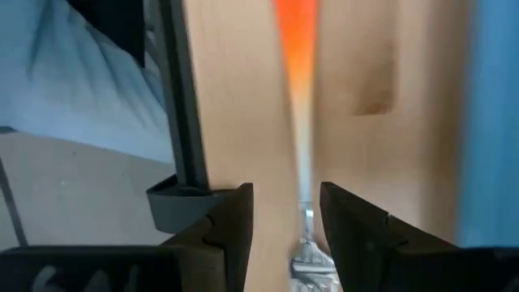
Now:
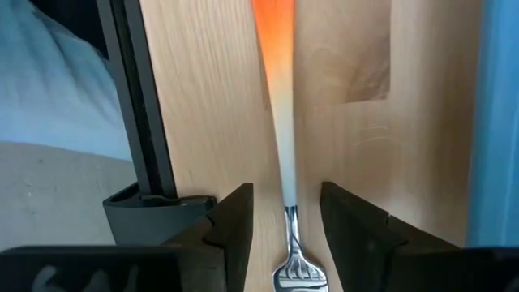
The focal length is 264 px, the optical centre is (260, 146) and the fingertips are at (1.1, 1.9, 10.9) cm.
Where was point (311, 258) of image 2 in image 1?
[322, 247]
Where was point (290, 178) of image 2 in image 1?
[307, 175]
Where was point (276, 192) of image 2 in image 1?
[294, 187]
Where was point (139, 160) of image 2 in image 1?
[178, 155]
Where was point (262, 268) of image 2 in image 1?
[280, 253]
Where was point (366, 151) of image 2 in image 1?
[373, 155]
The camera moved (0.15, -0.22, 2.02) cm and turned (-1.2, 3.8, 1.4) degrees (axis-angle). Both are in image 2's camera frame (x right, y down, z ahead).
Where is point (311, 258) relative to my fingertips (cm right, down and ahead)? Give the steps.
Same point in image 1: (322, 247)
Lens distortion: small
Without the rotation = (322, 247) rotated by (1.2, -3.8, -1.4) degrees = (306, 238)
Disparity in y = 238 − 258 = -20 px
Pixels from centre = 238 − 146 = 92 px
Depth = (focal length × move down − pixels from centre × move ahead) / disparity = (264 × (-0.22) − 92 × 2.02) / (-20) = (-58.08 − 185.84) / (-20) = -243.92 / (-20) = 12.2 cm
Right of the camera = (x − centre x) × depth / focal length = (311 − 260) × 12.2 / 264 = 2.4 cm
Down from the camera = (y − centre y) × depth / focal length = (258 − 146) × 12.2 / 264 = 5.2 cm
From the fingertips = (right, down, depth) − fingertips = (2.4, 5.2, 12.2) − (1.1, 1.9, 10.9) = (1.3, 3.3, 1.3) cm
Between the fingers? no
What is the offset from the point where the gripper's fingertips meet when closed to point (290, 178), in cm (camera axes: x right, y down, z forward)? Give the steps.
Same point in image 1: (307, 175)
Lens distortion: small
Without the rotation = (307, 175) rotated by (1.2, -3.8, -1.4) degrees = (290, 168)
Disparity in y = 168 − 178 = -10 px
Pixels from centre = 168 − 146 = 22 px
Depth = (focal length × move down − pixels from centre × move ahead) / disparity = (264 × (-0.22) − 22 × 2.02) / (-10) = (-58.08 − 44.44) / (-10) = -102.52 / (-10) = 10.3 cm
Right of the camera = (x − centre x) × depth / focal length = (290 − 260) × 10.3 / 264 = 1.2 cm
Down from the camera = (y − centre y) × depth / focal length = (178 − 146) × 10.3 / 264 = 1.2 cm
From the fingertips = (right, down, depth) − fingertips = (1.2, 1.2, 10.3) − (1.1, 1.9, 10.9) = (0.1, -0.7, -0.6) cm
Between the fingers? yes
